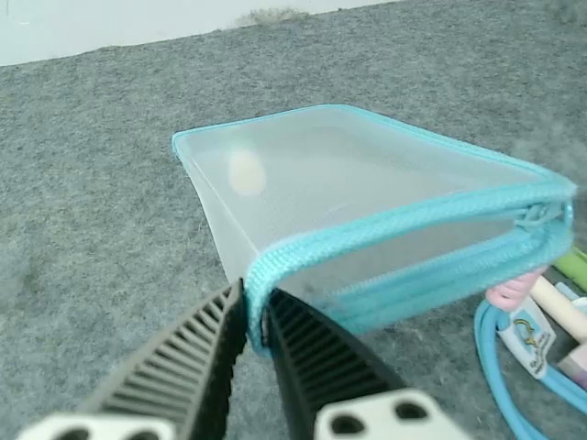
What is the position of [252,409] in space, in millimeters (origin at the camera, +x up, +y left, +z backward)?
(-89, 18, -196)

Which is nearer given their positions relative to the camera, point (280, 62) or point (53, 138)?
point (53, 138)

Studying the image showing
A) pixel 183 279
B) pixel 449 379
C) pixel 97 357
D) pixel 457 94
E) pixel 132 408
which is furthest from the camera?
pixel 457 94

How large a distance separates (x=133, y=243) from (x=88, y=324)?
55 mm

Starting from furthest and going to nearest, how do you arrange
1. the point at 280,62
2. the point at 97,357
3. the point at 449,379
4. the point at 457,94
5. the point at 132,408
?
the point at 280,62, the point at 457,94, the point at 97,357, the point at 449,379, the point at 132,408

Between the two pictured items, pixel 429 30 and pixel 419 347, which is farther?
pixel 429 30

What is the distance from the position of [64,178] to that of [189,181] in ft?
0.309

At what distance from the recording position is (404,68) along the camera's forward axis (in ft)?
1.189

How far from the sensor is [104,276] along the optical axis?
0.249m

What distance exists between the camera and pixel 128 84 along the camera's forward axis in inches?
14.79

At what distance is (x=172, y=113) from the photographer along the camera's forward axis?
1.137 ft

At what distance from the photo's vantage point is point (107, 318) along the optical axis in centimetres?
23.1

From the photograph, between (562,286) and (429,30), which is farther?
(429,30)

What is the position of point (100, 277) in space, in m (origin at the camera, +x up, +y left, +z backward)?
(-0.034, 0.114, -0.248)

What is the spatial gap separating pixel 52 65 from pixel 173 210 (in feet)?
0.803

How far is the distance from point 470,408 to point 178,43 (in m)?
0.398

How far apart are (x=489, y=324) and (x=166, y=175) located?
226 millimetres

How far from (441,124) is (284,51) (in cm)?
16.8

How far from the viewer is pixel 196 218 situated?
0.272m

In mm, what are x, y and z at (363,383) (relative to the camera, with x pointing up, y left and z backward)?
(-33, -15, -85)

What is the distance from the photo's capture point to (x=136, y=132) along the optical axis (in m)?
0.333

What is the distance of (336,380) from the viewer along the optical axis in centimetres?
8.7

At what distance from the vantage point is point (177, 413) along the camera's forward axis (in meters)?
0.077
